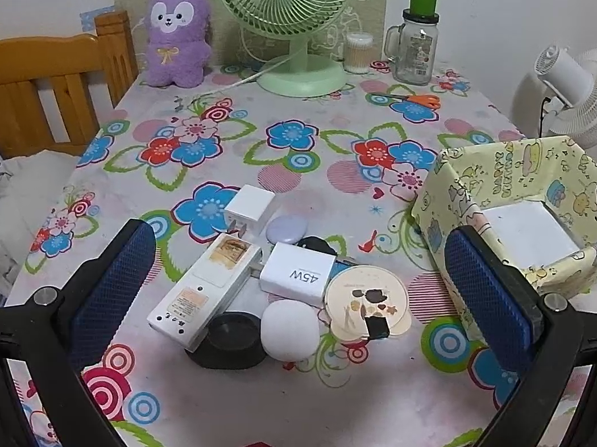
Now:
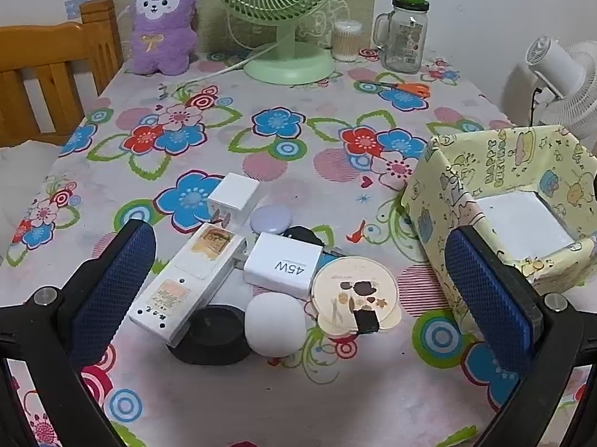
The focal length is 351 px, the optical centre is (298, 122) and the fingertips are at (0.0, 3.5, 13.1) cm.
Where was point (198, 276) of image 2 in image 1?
[216, 284]
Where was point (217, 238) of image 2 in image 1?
[234, 248]
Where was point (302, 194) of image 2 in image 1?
[316, 205]
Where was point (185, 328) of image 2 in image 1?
[202, 334]
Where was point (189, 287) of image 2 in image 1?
[207, 295]
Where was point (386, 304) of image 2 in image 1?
[396, 311]
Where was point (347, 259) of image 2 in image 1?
[359, 268]
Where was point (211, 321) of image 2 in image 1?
[229, 328]
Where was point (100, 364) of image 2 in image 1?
[118, 368]
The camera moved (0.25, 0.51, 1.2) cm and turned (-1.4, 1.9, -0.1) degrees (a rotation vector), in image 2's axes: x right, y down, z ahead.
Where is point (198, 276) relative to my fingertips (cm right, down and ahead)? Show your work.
In image 1: (216, 284)
Lens distortion: too large to triangulate
Estimated depth ≈ 25.5 cm
Right of the camera ≈ -8.0 cm
Down from the camera ≈ 12.4 cm
Offset = (right, down, depth) − fingertips = (-8.0, 12.4, 25.5) − (0.0, 3.5, 13.1) = (-8.0, 8.9, 12.4) cm
Between the fingers? no
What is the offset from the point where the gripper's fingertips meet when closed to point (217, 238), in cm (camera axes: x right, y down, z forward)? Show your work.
In image 1: (234, 248)
Lens distortion: small
Without the rotation = (234, 248) rotated by (1.4, -1.9, 0.1) degrees = (222, 239)
Shift in x = 222 − 217 = 5 px, too small to triangulate
Estimated depth ≈ 29.3 cm
Right of the camera ≈ -7.1 cm
Down from the camera ≈ 10.3 cm
Offset = (right, down, depth) − fingertips = (-7.1, 10.3, 29.3) − (0.0, 3.5, 13.1) = (-7.1, 6.8, 16.2) cm
Between the fingers? no
